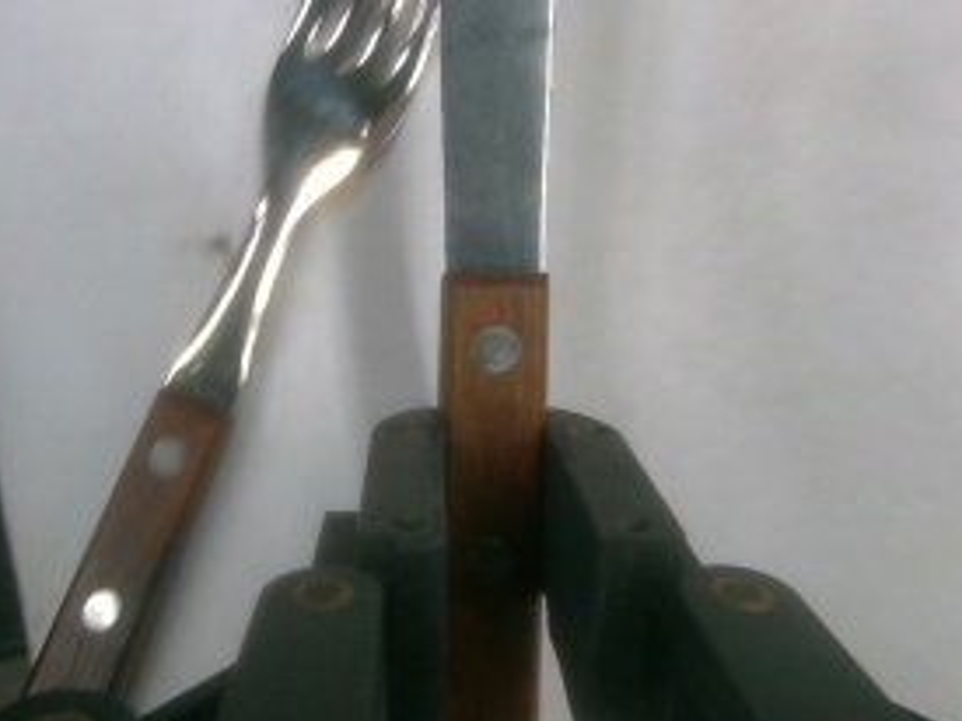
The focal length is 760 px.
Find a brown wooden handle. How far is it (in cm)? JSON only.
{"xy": [85, 659], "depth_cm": 12.9}
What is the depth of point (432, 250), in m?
0.140
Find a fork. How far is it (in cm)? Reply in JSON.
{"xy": [358, 43], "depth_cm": 13.9}
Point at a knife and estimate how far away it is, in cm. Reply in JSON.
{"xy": [481, 509], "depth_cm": 8.6}
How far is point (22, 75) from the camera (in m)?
0.135
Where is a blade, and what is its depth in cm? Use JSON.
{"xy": [501, 75], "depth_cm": 8.2}
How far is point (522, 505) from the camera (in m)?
0.086
